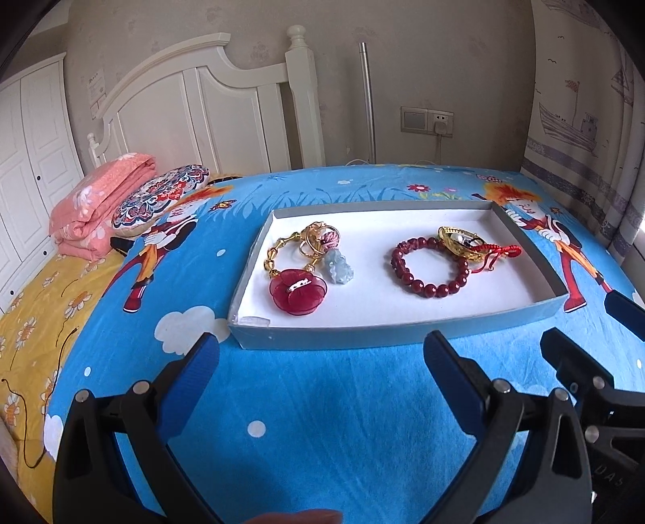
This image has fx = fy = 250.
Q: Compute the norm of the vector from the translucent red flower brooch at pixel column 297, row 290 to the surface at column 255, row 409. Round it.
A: about 10 centimetres
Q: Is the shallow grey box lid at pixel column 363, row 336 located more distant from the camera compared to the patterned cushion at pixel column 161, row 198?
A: no
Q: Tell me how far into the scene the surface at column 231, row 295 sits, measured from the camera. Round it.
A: about 23 centimetres
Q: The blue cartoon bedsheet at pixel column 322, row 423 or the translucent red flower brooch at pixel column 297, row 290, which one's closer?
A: the blue cartoon bedsheet
